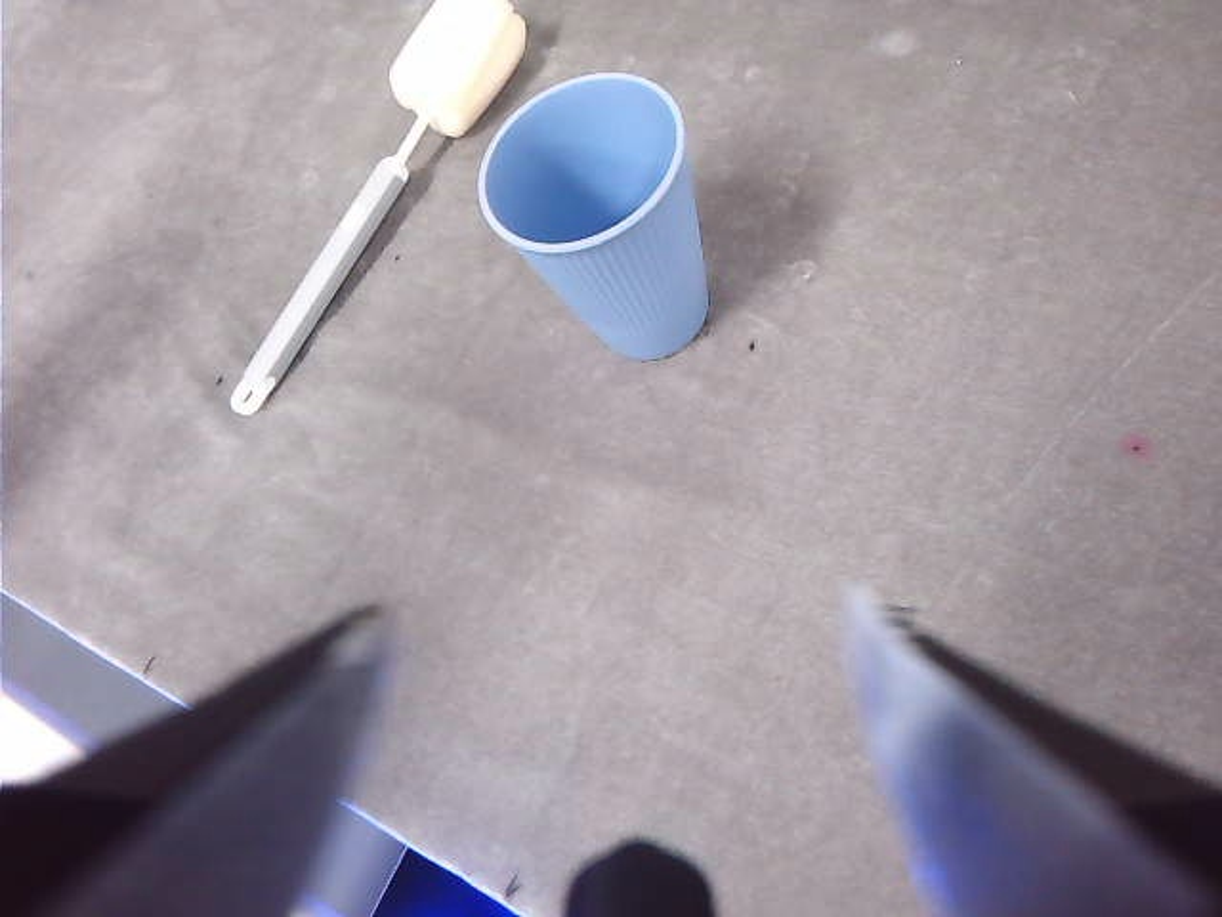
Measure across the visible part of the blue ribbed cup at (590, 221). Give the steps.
True size ~ 11.1 cm
Edge pixels: (570, 81), (608, 344)
Size in pixels = sqrt((608 - 570)**2 + (344 - 81)**2) = 266 px
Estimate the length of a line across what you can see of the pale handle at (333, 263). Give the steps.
True size ~ 17.0 cm
Edge pixels: (237, 412), (400, 160)
Size in pixels = sqrt((400 - 237)**2 + (412 - 160)**2) = 300 px
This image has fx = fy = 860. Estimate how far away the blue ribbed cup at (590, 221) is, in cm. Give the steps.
Distance from the camera = focal length * true size / size in pixels = 860 * 11.1 / 266 = 35.9 cm
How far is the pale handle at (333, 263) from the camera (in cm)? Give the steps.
Distance from the camera = focal length * true size / size in pixels = 860 * 17.0 / 300 = 48.7 cm
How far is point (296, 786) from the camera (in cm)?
8.4
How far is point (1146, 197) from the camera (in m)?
0.37
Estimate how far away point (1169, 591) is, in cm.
30.8
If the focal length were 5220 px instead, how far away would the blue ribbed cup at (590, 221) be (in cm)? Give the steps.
Distance from the camera = focal length * true size / size in pixels = 5220 * 11.1 / 266 = 217.8 cm
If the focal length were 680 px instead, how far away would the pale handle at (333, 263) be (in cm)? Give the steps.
Distance from the camera = focal length * true size / size in pixels = 680 * 17.0 / 300 = 38.5 cm
